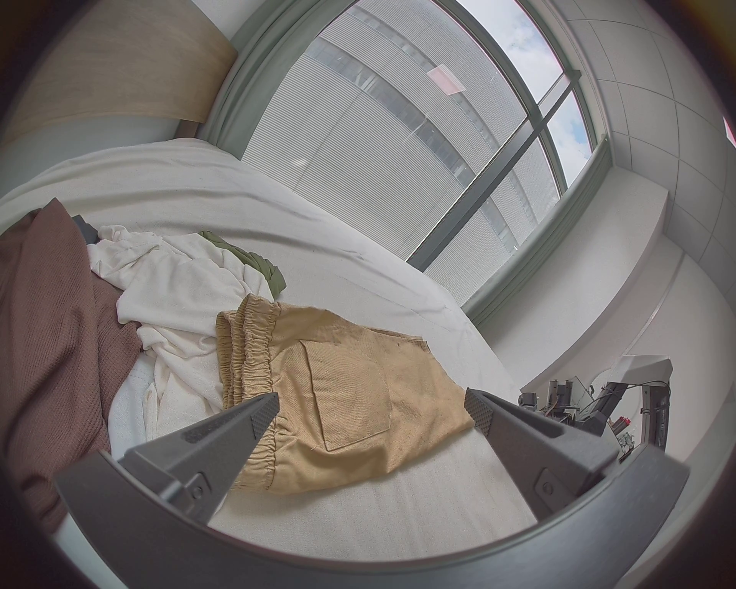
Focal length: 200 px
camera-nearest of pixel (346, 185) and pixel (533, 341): pixel (346, 185)
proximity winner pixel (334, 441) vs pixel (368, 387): pixel (334, 441)
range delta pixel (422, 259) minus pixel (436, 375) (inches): 40
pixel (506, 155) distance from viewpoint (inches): 41
